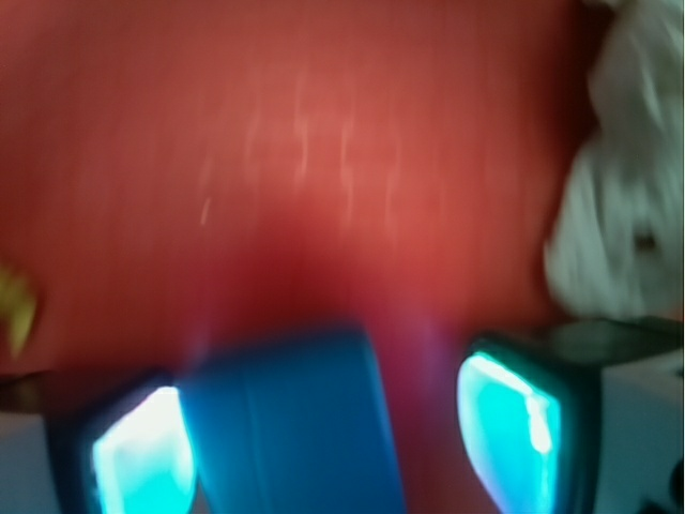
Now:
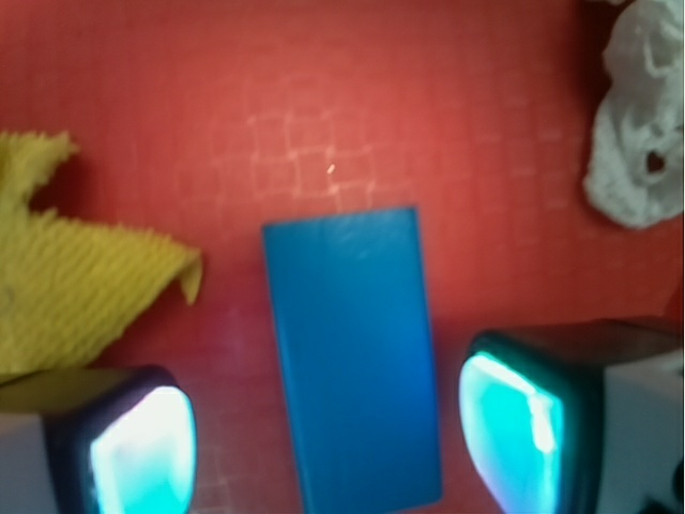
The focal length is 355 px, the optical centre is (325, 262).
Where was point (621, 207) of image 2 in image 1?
[589, 292]
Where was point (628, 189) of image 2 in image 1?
[601, 271]
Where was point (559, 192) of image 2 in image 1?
[508, 260]
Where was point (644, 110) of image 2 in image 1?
[639, 166]
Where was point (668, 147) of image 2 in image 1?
[666, 220]
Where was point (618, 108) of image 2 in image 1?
[602, 159]
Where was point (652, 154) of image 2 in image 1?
[643, 227]
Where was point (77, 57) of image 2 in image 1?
out of view
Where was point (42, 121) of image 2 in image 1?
out of view
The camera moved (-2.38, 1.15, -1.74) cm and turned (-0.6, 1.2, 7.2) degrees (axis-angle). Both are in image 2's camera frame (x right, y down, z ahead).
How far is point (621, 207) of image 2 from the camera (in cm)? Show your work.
Same point in image 1: (589, 292)
Lens distortion: too large to triangulate
Depth ≈ 7.6 cm
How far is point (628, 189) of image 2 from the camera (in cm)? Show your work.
Same point in image 1: (601, 271)
Lens distortion: too large to triangulate
Depth ≈ 7.4 cm
